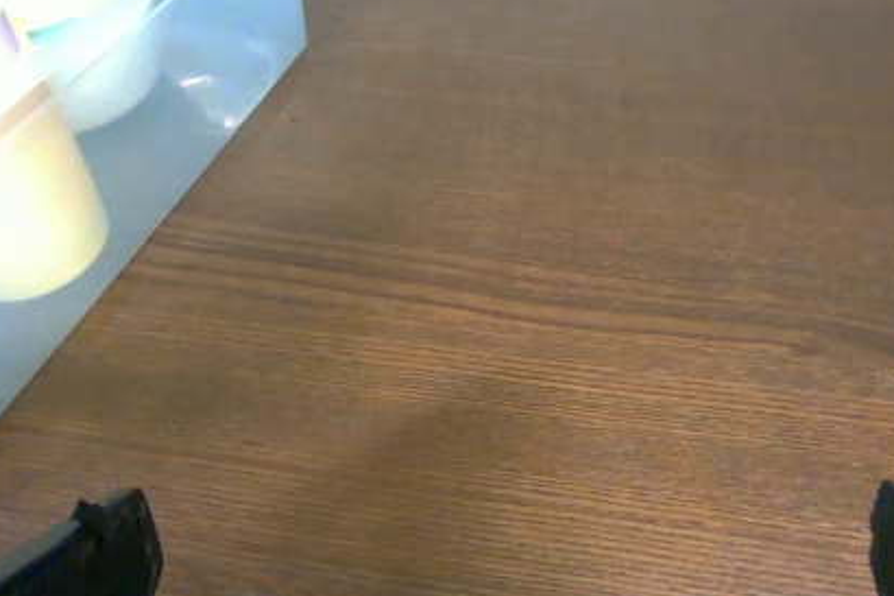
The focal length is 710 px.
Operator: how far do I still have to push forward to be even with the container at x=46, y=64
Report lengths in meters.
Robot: 0.151 m
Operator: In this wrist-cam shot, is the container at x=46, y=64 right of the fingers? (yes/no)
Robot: No
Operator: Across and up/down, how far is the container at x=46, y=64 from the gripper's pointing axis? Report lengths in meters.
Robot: Left 0.141 m, then up 0.038 m
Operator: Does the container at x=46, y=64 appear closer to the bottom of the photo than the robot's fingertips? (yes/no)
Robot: No
